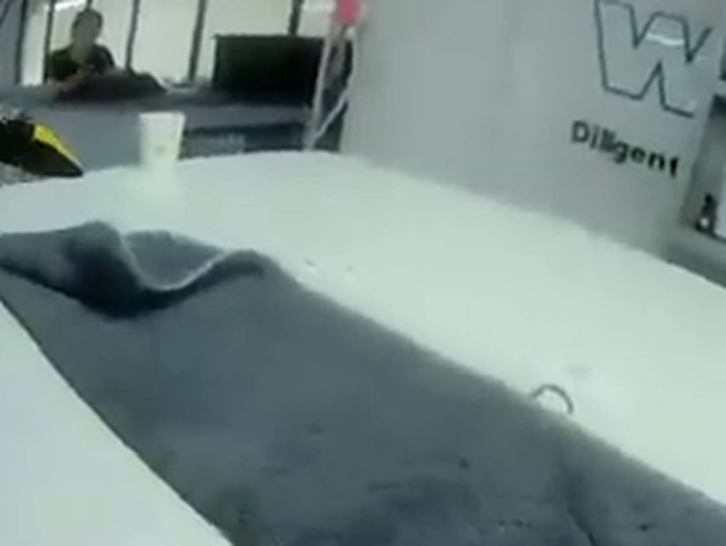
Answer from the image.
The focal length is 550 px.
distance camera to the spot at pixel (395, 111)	2.73 m
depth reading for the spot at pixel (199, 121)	2.37 m
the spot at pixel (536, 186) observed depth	2.58 m
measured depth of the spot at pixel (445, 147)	2.69 m
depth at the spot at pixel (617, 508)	0.21 m
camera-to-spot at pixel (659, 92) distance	2.19 m
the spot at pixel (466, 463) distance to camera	0.23 m
